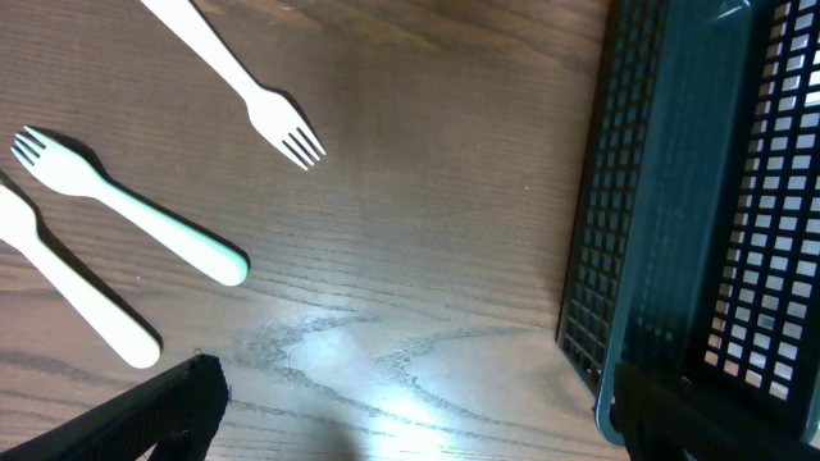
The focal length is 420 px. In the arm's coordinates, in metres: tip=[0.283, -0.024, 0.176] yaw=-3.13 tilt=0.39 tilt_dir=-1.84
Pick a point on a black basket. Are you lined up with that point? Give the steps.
Black basket: at (693, 287)
Where the gripper would land: (380, 257)
Error right in the image ≈ 0.227 m
Error up in the image ≈ -0.024 m
Image right, in the arm's axes = (cos(yaw), sin(yaw)) = (cos(-3.13), sin(-3.13)) = (-1.000, -0.012)
Image up, in the arm's axes = (-sin(yaw), cos(yaw)) = (0.012, -1.000)
Move = error right × image right + error up × image up = 0.227 × (-1.000, -0.012) + (-0.024) × (0.012, -1.000) = (-0.227, 0.021) m
Goal = tip + move = (0.283, -0.024) + (-0.227, 0.021) = (0.056, -0.003) m
Distance to move = √((-0.227)² + 0.021²) = 0.228 m
Lined up (within 0.02 m)? 0.228 ≥ 0.02, so no
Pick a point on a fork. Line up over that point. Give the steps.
Fork: at (53, 161)
Where the gripper would land: (380, 257)
Error right in the image ≈ -0.198 m
Error up in the image ≈ 0.060 m
Image right, in the arm's axes = (cos(yaw), sin(yaw)) = (cos(-3.13), sin(-3.13)) = (-1.000, -0.012)
Image up, in the arm's axes = (-sin(yaw), cos(yaw)) = (0.012, -1.000)
Move = error right × image right + error up × image up = -0.198 × (-1.000, -0.012) + 0.060 × (0.012, -1.000) = (0.199, -0.058) m
Goal = tip + move = (0.283, -0.024) + (0.199, -0.058) = (0.482, -0.082) m
Distance to move = √(0.199² + (-0.058)²) = 0.207 m
Lined up to begin with (within 0.02 m)? 0.207 ≥ 0.02, so no
